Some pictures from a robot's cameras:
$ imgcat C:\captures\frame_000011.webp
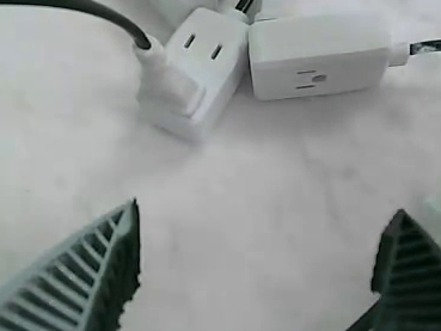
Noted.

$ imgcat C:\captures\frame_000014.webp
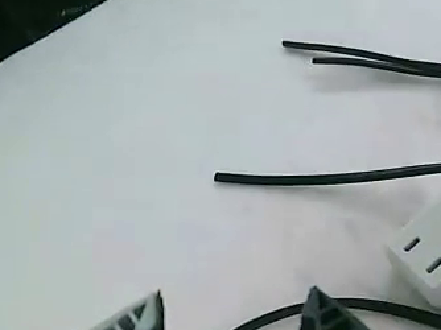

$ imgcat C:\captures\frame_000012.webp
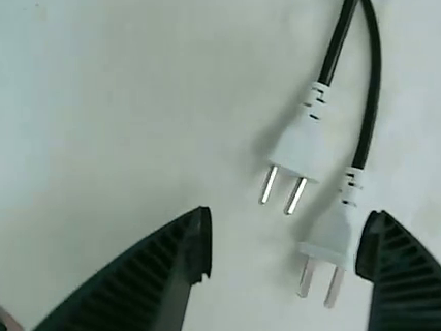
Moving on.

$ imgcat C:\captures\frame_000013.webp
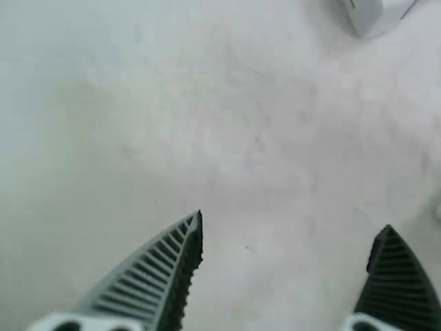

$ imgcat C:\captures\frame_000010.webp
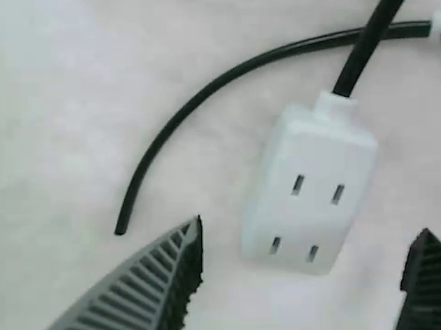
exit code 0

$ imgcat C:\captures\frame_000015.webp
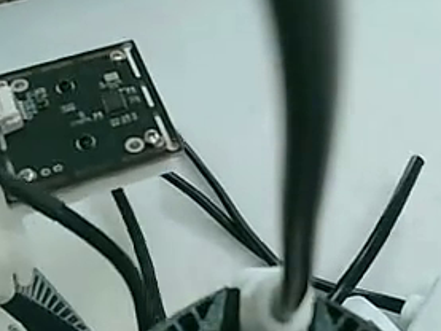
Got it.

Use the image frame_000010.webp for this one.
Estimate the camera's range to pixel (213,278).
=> 15.9 cm
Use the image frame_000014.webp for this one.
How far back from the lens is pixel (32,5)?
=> 68.6 cm
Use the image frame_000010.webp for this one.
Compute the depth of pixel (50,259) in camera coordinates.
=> 16.3 cm
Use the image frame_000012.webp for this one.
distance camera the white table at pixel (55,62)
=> 19.4 cm
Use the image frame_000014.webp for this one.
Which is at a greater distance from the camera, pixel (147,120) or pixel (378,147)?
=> pixel (147,120)
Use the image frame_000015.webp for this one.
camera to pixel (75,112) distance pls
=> 16.7 cm
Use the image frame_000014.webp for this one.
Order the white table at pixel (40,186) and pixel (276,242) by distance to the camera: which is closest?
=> pixel (276,242)
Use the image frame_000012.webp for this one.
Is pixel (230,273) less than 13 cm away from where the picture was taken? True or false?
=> false
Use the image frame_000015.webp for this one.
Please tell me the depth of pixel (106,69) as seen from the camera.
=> 17.3 cm
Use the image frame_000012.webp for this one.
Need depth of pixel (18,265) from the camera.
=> 19.6 cm
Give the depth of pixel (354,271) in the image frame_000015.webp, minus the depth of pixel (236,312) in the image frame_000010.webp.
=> 8.5 cm
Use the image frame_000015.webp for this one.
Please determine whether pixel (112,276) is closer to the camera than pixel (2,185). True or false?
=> false
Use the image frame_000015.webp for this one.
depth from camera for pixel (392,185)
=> 27.3 cm
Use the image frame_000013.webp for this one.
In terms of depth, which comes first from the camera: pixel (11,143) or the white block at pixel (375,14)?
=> the white block at pixel (375,14)
